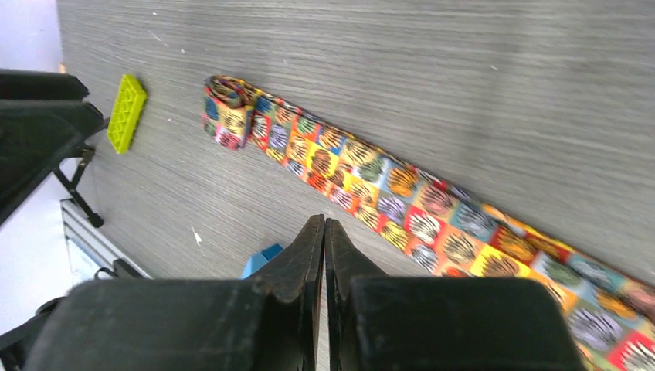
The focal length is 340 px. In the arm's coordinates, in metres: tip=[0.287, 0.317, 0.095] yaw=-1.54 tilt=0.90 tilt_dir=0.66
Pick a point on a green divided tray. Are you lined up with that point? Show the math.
Green divided tray: pixel (130, 97)
Where the gripper would land if lowered straight down: (392, 196)
Offset right in the image ≈ -0.305 m
Offset up in the image ≈ 0.070 m
Image right, in the arm's axes = (cos(yaw), sin(yaw)) = (cos(-1.54), sin(-1.54)) = (0.031, -1.000)
Image up, in the arm's axes = (-sin(yaw), cos(yaw)) = (1.000, 0.031)
Move = offset right × image right + offset up × image up = -0.305 × (0.031, -1.000) + 0.070 × (1.000, 0.031) = (0.061, 0.307) m
Goal = tip + move = (0.287, 0.317) + (0.061, 0.307) = (0.348, 0.624) m
Length of the move = √(0.061² + 0.307²) = 0.313 m
Lined up (within 0.02 m)? 0.313 ≥ 0.02, so no
